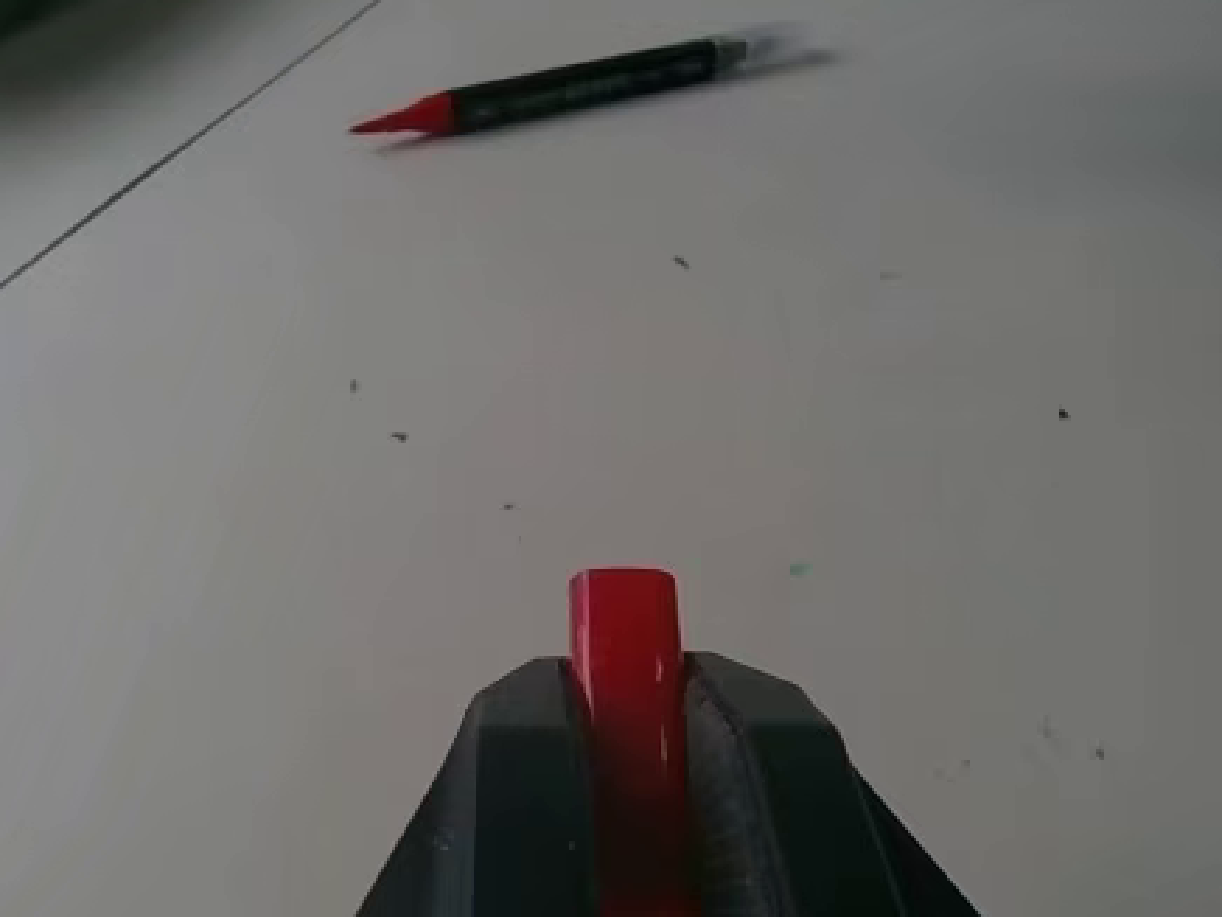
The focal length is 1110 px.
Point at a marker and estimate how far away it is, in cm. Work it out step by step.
Location: (536, 96)
Edge pixels: (355, 133), (794, 42)
Size in the image = √((794 - 355)² + (133 - 42)²) = 448 px
True size ≈ 12.5 cm
Depth = focal length · true size / size in the image = 1110 · 12.5 / 448 = 31.0 cm
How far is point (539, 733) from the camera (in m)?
0.077
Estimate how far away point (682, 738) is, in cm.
9.0
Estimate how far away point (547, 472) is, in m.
0.190
